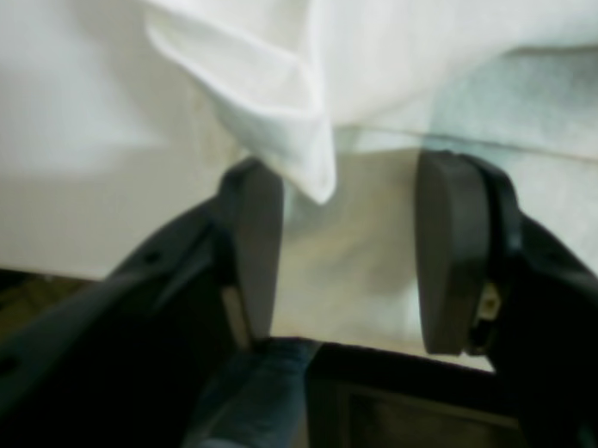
> whether the spot at pixel 475,146 is farther from the viewer than the spot at pixel 46,181
no
> Depth to the spot at pixel 29,56, please. Round it.
7 inches
> I want to know how far the spot at pixel 548,253 is from the camera. Round it.
3 inches
> How far off is the spot at pixel 27,2 from whoever took this picture? Round it.
6 inches
> How much distance lies between the spot at pixel 29,56 and the spot at pixel 548,253, point to point? Round it.
7 inches
> the depth at the spot at pixel 42,120? Round it.
7 inches
